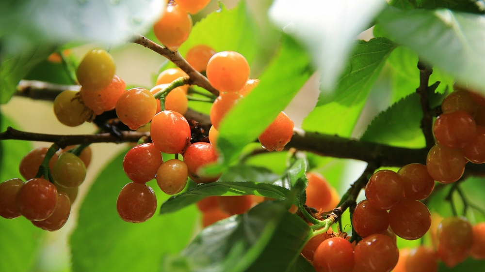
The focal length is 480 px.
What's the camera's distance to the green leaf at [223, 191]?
18.1 cm.

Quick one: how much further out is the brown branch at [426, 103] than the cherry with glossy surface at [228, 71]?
3.5 cm.

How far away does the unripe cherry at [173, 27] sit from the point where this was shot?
18.4 cm.

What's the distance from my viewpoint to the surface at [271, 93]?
13.8 cm.

